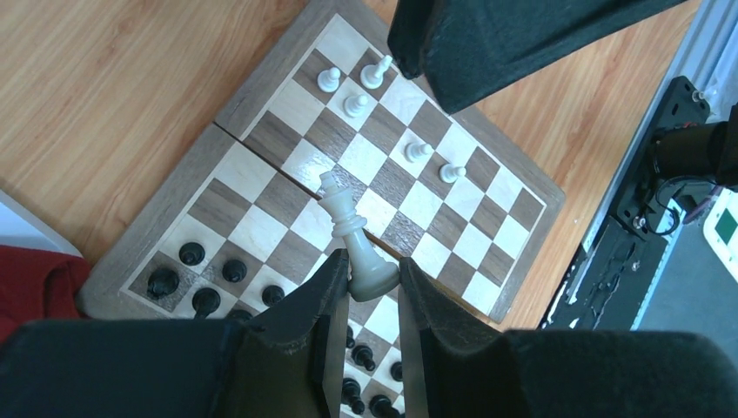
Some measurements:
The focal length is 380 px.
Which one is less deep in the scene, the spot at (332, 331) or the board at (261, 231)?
the spot at (332, 331)
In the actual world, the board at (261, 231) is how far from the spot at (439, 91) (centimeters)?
21.6 centimeters
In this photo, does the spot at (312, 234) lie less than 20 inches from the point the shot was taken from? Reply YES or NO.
YES
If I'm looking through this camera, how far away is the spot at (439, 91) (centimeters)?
7.2 centimeters
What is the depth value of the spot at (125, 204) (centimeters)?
25.8 centimeters
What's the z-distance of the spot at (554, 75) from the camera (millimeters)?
387 millimeters
